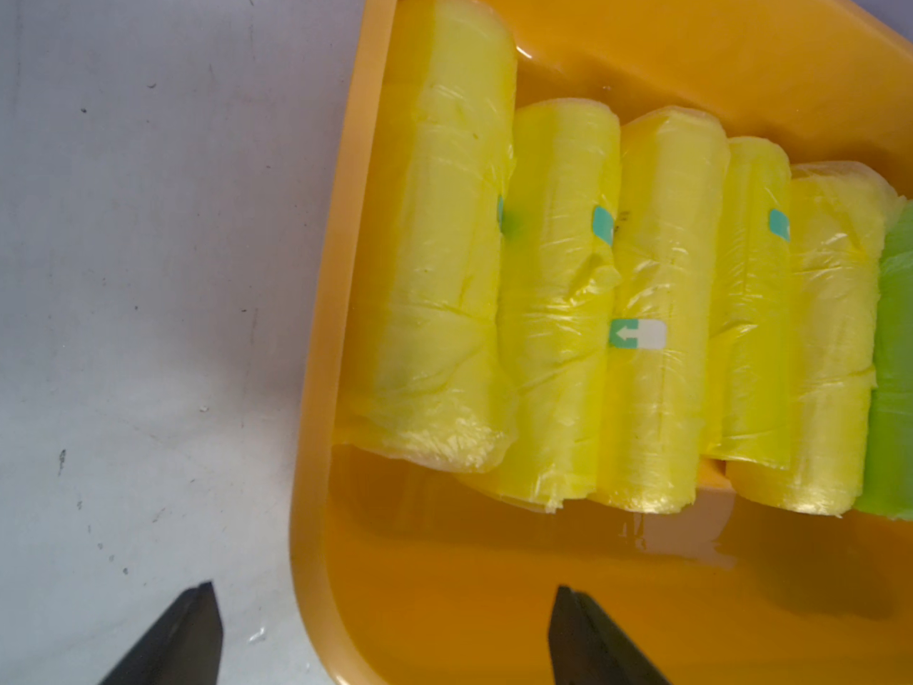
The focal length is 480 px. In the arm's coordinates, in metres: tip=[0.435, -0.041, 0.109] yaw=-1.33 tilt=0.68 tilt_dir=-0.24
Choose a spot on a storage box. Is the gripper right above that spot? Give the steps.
Storage box: at (315, 444)
Where the gripper would land: (324, 524)
Error right in the picture ~ -0.016 m
Error up in the picture ~ 0.032 m
Picture right, in the arm's axes = (cos(yaw), sin(yaw)) = (cos(-1.33), sin(-1.33)) = (0.238, -0.971)
Picture up, in the arm's axes = (-sin(yaw), cos(yaw)) = (0.971, 0.238)
Move = error right * picture right + error up * picture up = -0.016 * (0.238, -0.971) + 0.032 * (0.971, 0.238) = (0.027, 0.023) m
Target = tip + move = (0.435, -0.041) + (0.027, 0.023) = (0.462, -0.018) m
Distance to move = sqrt(0.027**2 + 0.023**2) = 0.035 m
Lined up (within 0.02 m)? 0.035 >= 0.02, so no
